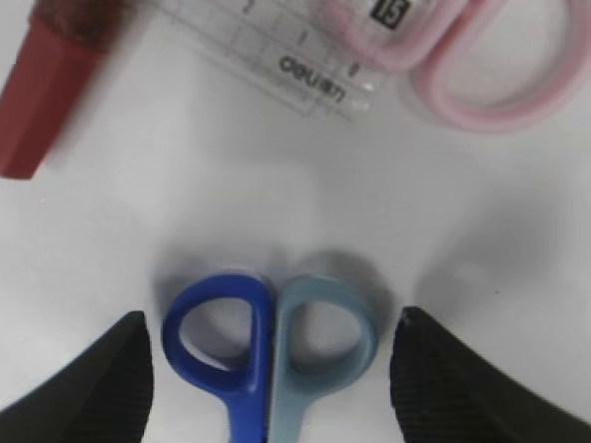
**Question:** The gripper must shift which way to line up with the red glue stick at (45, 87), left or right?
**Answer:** Left.

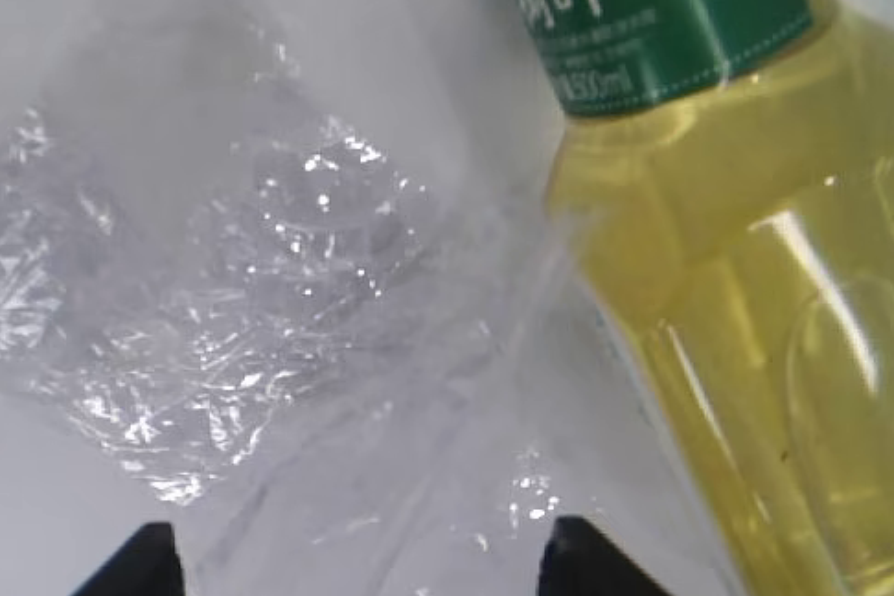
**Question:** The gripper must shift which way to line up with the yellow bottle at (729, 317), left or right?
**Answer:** Right.

